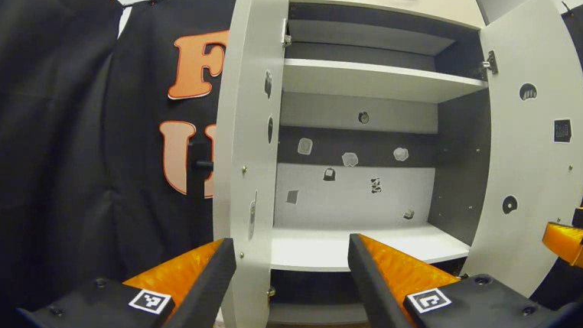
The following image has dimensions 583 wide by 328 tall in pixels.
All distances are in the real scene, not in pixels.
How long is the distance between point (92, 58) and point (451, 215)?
141.5 centimetres

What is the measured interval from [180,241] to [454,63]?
123.4 centimetres

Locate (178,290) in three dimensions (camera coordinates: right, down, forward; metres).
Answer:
(-0.051, 0.069, 0.092)

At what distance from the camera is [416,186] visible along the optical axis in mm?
690

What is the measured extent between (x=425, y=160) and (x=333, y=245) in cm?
41.0

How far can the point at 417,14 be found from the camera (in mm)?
399

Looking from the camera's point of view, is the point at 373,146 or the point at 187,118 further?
the point at 187,118

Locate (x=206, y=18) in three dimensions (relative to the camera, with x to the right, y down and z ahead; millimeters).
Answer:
(-377, -706, 844)

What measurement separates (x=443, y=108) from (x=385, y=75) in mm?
313

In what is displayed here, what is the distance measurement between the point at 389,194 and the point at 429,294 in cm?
65.8

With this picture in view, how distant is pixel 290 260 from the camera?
18.16 inches

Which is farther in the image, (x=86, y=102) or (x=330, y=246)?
(x=86, y=102)

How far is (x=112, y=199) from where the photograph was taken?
82.4 cm

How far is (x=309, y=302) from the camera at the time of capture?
0.547m

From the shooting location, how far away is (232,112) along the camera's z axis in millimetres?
175

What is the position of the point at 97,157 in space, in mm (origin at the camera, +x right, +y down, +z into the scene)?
(-777, 8, 762)

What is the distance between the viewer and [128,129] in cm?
86.0

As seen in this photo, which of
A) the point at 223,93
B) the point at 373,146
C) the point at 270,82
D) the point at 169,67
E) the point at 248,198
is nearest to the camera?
the point at 223,93

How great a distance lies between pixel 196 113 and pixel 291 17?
56.4 centimetres

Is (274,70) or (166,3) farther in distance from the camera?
(166,3)

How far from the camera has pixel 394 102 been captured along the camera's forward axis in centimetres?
65.8

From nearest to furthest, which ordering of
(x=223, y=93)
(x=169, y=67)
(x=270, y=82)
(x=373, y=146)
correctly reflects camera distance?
1. (x=223, y=93)
2. (x=270, y=82)
3. (x=373, y=146)
4. (x=169, y=67)

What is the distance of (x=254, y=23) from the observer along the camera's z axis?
0.190 m
